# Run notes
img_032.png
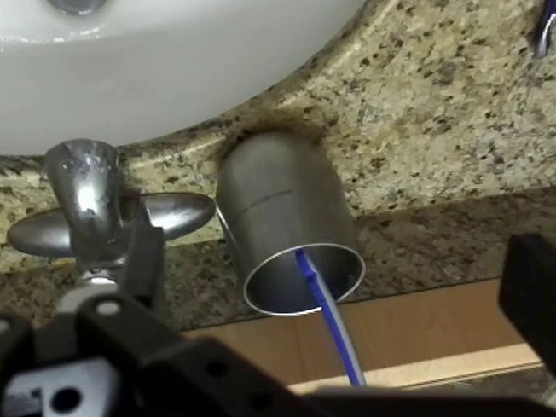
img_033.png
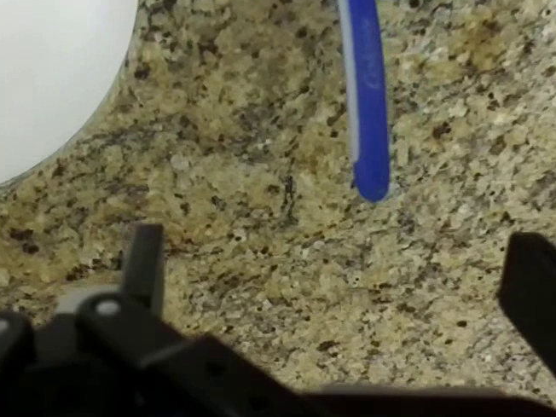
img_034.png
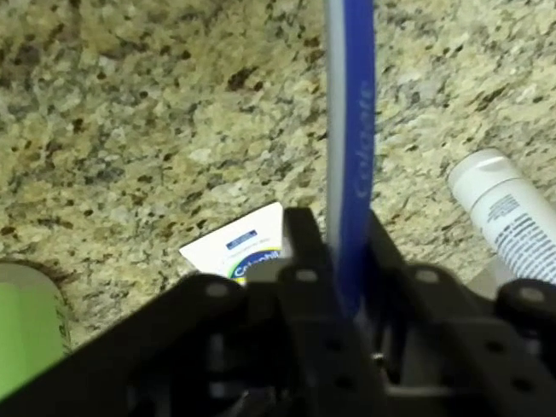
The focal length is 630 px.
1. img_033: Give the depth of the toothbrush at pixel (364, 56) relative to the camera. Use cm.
About 17.0 cm from the camera.
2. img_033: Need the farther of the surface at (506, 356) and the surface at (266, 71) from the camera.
The surface at (506, 356) is deeper.
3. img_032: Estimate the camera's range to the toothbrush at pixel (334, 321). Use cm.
The toothbrush at pixel (334, 321) sits about 39.9 cm away.
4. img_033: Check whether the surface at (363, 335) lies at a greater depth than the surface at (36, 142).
Yes.
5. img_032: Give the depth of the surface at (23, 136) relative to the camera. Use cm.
42.4 cm from the camera.
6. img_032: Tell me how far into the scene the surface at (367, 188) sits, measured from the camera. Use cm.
Maybe 52.0 cm.
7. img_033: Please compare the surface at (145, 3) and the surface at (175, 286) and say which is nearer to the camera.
Going with the surface at (145, 3).
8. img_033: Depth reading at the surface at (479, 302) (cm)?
Its depth is about 43.4 cm.
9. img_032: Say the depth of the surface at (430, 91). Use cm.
Somewhere near 45.1 cm.
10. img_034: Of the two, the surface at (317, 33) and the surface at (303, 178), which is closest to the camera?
The nearer one is the surface at (317, 33).
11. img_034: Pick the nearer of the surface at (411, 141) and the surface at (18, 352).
It looks like the surface at (18, 352) is nearer.
